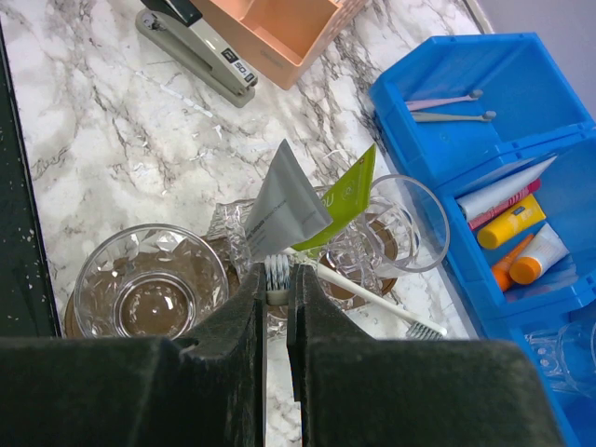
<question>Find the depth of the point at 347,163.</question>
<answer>44.2 centimeters</answer>
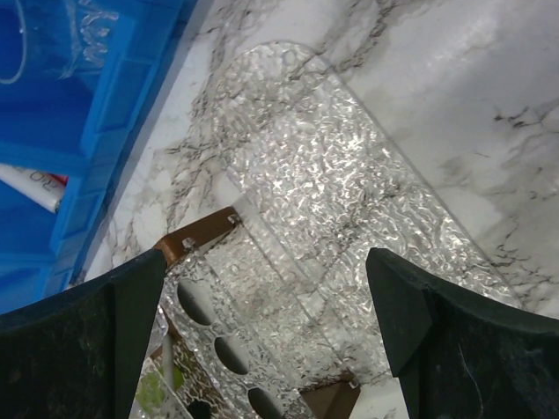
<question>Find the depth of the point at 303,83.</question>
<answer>23.2 centimeters</answer>
